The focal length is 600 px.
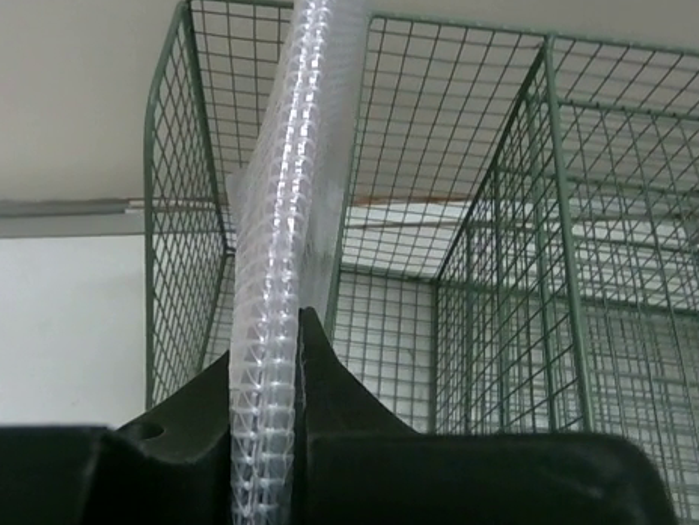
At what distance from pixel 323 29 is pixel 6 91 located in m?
0.38

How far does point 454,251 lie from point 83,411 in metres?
0.30

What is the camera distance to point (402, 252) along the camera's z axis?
512mm

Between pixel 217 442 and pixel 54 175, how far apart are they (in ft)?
1.60

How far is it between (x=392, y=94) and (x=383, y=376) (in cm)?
21.0

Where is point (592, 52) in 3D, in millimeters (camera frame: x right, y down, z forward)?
(172, -149, 427)

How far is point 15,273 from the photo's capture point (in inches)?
18.23

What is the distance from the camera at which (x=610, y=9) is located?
407 mm

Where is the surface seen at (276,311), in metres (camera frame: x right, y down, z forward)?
(-0.012, 0.008, 0.097)

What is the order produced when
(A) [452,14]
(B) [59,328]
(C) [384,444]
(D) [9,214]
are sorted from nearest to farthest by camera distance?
1. (C) [384,444]
2. (A) [452,14]
3. (B) [59,328]
4. (D) [9,214]

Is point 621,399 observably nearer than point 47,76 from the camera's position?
No

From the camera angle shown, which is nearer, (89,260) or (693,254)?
(89,260)

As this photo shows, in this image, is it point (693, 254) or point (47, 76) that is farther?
point (693, 254)

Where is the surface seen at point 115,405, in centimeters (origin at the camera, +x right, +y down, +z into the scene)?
(-16.9, 10.2, 42.0)

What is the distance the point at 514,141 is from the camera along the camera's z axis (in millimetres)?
350

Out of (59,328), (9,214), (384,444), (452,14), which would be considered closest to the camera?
(384,444)

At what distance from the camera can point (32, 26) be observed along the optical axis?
14.29 inches

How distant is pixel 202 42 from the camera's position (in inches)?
14.95

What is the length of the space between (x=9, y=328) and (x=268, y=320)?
42.5 centimetres

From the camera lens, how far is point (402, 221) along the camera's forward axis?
52.3 centimetres

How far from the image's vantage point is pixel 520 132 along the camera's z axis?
1.093 ft

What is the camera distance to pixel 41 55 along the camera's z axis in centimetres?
38.3

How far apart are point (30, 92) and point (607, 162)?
464mm
